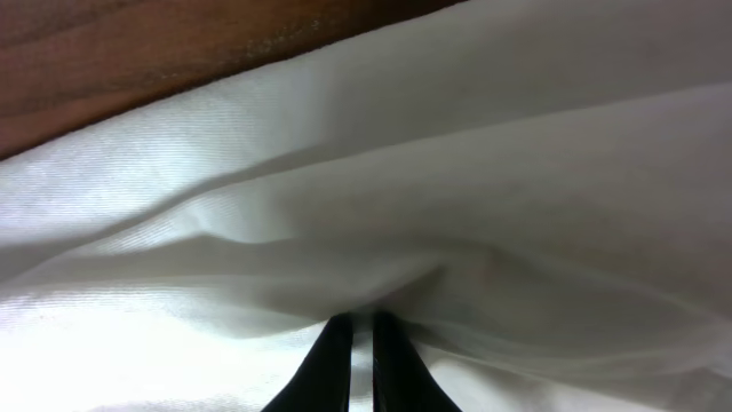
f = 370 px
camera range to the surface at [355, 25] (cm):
8.1
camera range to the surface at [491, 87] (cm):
8.0
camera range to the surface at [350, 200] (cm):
9.0
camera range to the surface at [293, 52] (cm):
8.5
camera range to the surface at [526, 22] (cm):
7.5
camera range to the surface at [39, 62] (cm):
9.8
